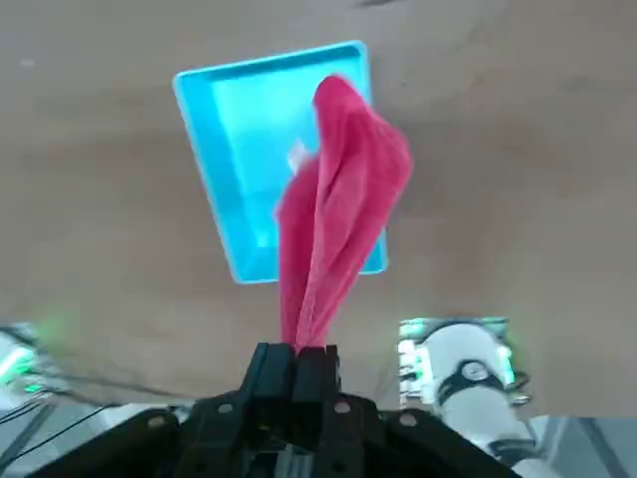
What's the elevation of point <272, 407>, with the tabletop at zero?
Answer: It's 0.530 m up.
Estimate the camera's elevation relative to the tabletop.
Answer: The camera is at 0.602 m.
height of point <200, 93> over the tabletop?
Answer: It's 0.045 m up.
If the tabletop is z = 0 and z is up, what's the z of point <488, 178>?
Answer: It's 0.000 m up.
